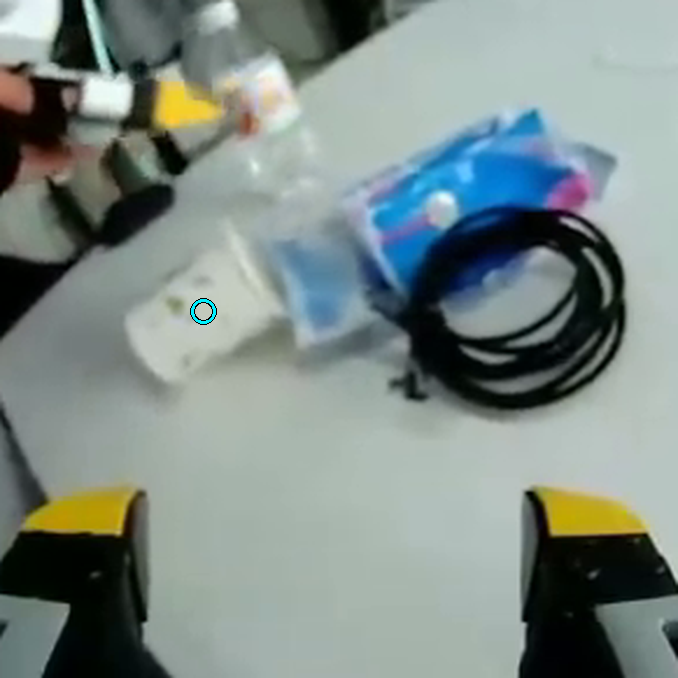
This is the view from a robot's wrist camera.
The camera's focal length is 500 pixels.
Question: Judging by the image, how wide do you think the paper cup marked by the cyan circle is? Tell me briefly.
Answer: 5.0 cm wide.

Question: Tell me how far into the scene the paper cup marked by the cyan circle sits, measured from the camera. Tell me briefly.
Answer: 25.6 cm or so.

